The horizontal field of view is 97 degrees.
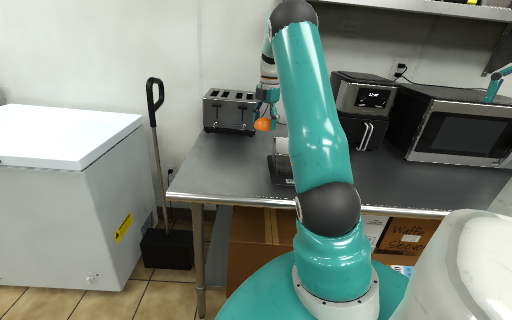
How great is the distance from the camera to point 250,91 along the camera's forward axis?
1.250 metres

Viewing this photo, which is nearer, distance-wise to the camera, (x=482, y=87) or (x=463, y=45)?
(x=463, y=45)

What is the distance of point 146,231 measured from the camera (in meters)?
1.368

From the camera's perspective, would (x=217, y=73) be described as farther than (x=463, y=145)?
Yes

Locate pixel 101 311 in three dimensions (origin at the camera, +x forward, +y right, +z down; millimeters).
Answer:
(1159, -786, 770)

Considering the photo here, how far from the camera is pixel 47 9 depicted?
1119 millimetres

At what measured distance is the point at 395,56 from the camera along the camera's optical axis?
1216mm

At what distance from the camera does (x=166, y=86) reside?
4.243ft

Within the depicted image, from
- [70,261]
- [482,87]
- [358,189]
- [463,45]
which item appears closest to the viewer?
[358,189]

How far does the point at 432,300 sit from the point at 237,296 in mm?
412

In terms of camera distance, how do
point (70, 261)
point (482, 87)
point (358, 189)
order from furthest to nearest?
point (482, 87)
point (70, 261)
point (358, 189)

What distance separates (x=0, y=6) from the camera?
111.3 cm

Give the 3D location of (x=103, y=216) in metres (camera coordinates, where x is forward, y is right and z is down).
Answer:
(1.016, -0.680, 0.252)

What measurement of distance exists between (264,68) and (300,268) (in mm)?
566

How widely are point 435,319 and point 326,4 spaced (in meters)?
1.341

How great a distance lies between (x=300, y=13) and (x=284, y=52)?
0.228ft

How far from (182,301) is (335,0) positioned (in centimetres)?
157.5

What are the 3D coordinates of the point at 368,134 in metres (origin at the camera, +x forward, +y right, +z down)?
(1.002, 0.495, -0.112)

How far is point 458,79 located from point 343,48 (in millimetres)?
687

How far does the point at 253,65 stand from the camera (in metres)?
1.239

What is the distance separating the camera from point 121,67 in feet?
4.086

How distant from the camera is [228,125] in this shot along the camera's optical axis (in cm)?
112.3

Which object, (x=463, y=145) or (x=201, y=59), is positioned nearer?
(x=463, y=145)
